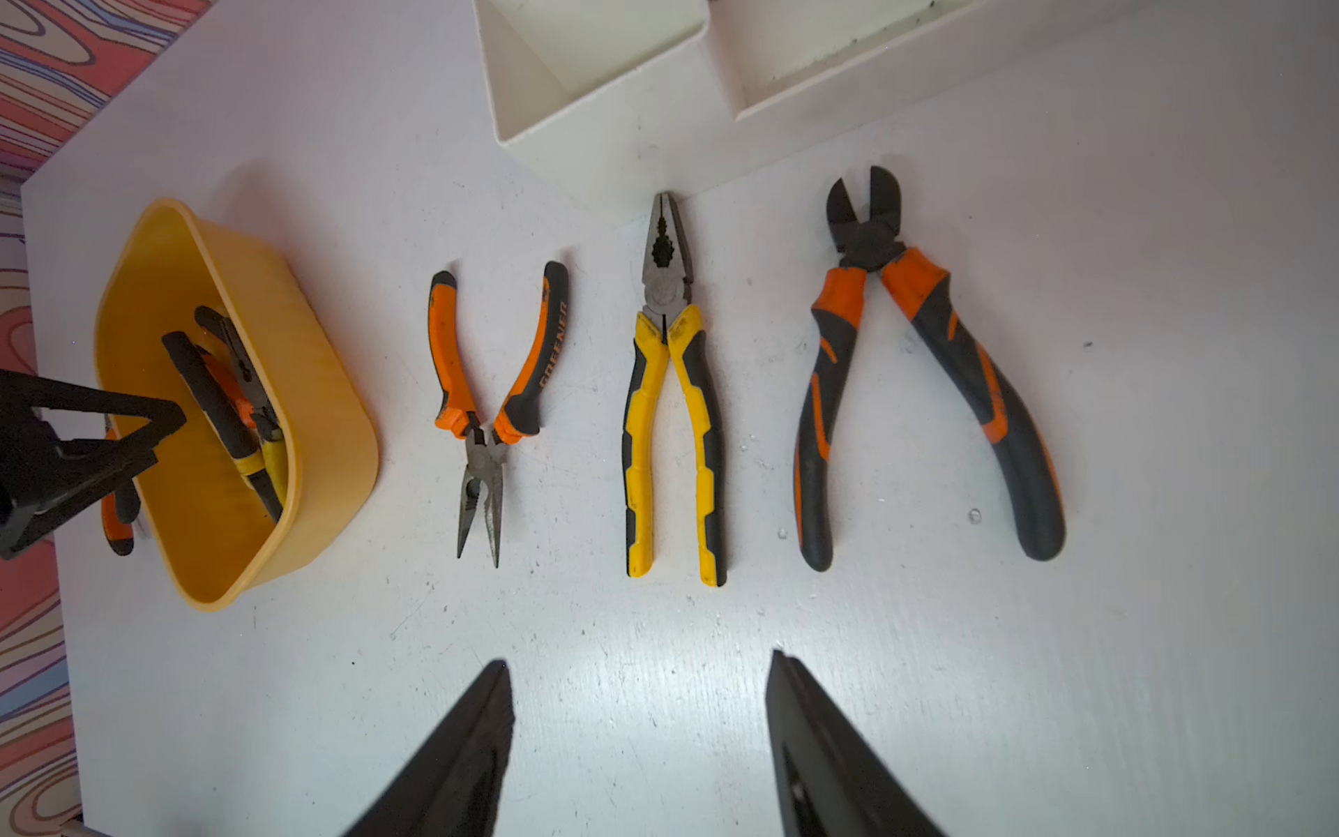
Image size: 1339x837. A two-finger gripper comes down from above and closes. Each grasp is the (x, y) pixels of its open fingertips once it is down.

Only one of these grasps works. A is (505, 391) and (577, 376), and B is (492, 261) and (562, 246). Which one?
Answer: A

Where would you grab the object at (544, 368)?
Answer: [[529, 348], [575, 370]]

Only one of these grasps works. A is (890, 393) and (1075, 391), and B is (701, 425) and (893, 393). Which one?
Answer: A

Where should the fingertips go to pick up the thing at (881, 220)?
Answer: [[796, 383], [1030, 381]]

